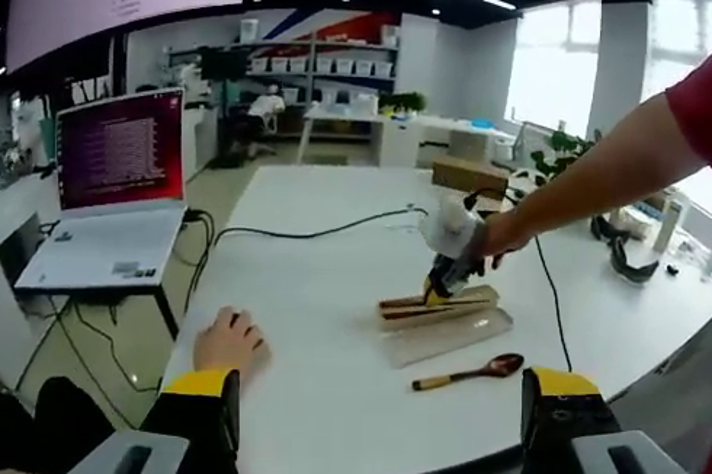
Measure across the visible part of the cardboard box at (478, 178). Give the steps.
Physical span ≈ 29.0 cm
Opposite edges: (434, 167), (506, 185)
Span in the image = √((506 − 434)² + (185 − 167)²) = 74 px
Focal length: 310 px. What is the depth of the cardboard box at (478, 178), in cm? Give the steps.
Distance from the camera = focal length × physical span ÷ span in the image = 310 × 29.0 ÷ 74 = 121.5 cm
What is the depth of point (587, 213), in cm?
31.1
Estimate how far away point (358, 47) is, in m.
5.055
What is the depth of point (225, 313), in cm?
38.2
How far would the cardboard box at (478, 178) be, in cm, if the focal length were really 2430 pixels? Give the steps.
Distance from the camera = focal length × physical span ÷ span in the image = 2430 × 29.0 ÷ 74 = 952.3 cm
